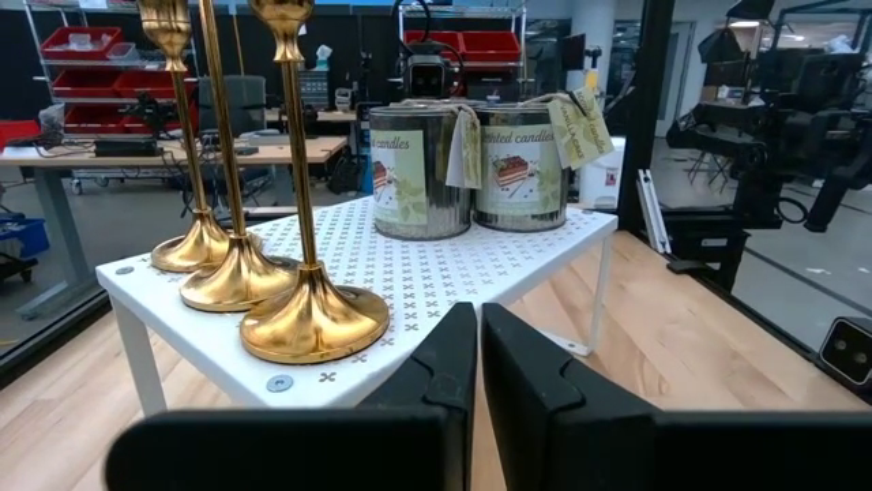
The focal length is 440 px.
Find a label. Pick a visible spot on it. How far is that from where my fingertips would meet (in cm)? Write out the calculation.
Where the fingertips would meet: at (480, 327), depth ≈ 11.0 cm
Label: at (395, 145), depth ≈ 29.9 cm
Ahead = object depth - fingertip depth = 29.9 - 11.0 = 18.9 cm
Right of the fingertips ≈ -4.0 cm
Down from the fingertips ≈ -9.0 cm
Distance = √(ahead² + right² + down²) = √(18.9² + (-4.0)² + (-9.0)²) = 21.3 cm
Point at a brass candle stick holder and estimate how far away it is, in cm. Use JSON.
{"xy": [319, 322], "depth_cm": 18.4}
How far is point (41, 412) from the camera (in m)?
0.348
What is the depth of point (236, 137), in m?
2.857
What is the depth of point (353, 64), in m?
4.630
